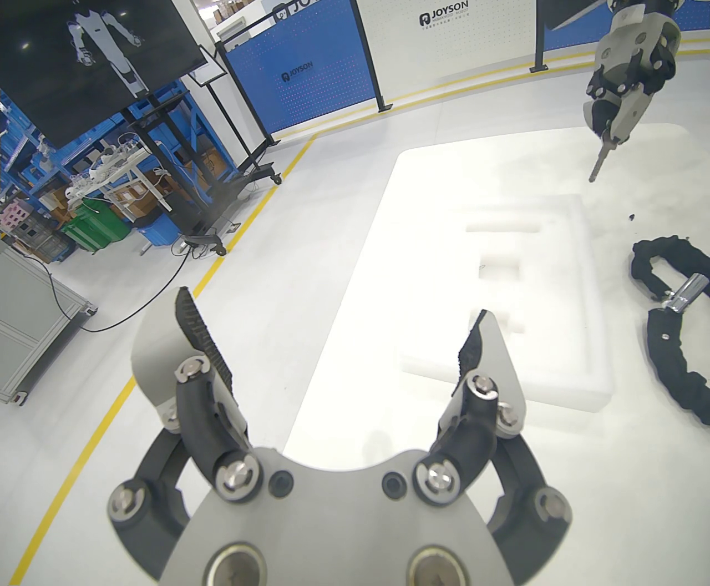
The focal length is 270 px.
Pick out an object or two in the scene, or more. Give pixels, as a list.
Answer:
- slim silver metal key (599,163)

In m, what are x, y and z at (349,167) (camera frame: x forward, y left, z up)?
(2.222, -0.078, 1.092)

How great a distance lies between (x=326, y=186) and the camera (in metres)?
2.15

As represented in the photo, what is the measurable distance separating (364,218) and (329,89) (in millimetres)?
2203

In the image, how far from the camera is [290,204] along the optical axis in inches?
85.67

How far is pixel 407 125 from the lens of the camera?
236.4 cm

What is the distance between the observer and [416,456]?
63 mm

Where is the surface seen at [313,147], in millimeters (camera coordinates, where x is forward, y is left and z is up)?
(2879, 288, 1640)

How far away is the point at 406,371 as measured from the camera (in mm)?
319

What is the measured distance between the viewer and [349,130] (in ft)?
9.26

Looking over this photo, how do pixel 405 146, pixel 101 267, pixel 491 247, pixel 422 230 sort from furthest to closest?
pixel 101 267 → pixel 405 146 → pixel 422 230 → pixel 491 247

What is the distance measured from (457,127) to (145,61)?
204.7cm

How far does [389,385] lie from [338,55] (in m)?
3.41

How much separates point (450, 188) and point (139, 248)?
134.63 inches

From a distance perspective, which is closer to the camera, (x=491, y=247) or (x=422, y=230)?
(x=491, y=247)

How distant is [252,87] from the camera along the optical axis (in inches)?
120.46

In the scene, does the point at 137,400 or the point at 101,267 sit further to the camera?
the point at 101,267

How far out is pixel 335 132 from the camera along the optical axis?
9.623ft
